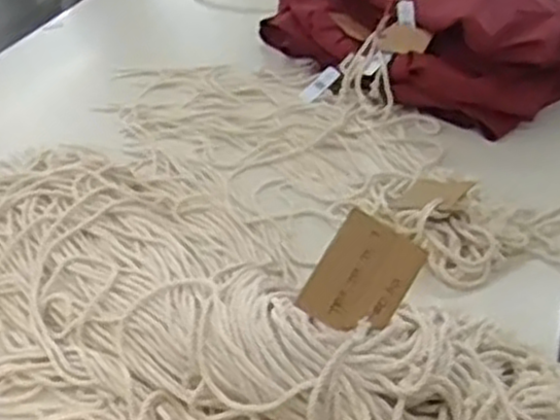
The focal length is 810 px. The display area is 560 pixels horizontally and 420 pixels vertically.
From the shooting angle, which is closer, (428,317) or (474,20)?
(428,317)

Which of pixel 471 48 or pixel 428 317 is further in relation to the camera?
pixel 471 48

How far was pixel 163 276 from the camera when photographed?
37.88 inches

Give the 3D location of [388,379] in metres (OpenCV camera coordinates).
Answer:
(0.099, 0.155, 0.735)

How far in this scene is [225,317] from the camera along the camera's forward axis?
0.831m

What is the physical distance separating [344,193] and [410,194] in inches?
3.86

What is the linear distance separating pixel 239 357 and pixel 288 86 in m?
0.826

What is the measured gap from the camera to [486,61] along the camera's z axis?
1310mm

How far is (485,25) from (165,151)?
1.791 feet

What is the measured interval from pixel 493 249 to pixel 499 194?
315mm

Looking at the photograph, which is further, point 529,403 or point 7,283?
point 7,283

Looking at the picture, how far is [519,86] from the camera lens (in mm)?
1284

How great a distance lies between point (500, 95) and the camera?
1.315 meters

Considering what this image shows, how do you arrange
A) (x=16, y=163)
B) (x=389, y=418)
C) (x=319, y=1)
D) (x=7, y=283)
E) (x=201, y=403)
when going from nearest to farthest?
(x=389, y=418), (x=201, y=403), (x=7, y=283), (x=16, y=163), (x=319, y=1)

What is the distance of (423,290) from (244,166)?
381 millimetres

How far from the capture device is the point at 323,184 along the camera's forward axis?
3.945 feet

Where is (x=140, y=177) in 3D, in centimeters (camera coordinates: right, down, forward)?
(-21.4, -4.9, 124.9)

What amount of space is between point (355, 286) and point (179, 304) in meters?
0.220

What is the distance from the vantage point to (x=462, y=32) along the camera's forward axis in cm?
131.0

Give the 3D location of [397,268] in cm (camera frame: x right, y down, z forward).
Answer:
(11.4, 5.6, 78.1)

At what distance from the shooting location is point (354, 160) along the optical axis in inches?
49.90

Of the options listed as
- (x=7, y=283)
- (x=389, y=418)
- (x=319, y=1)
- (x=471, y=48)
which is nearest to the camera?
(x=389, y=418)

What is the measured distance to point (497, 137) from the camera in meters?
1.340
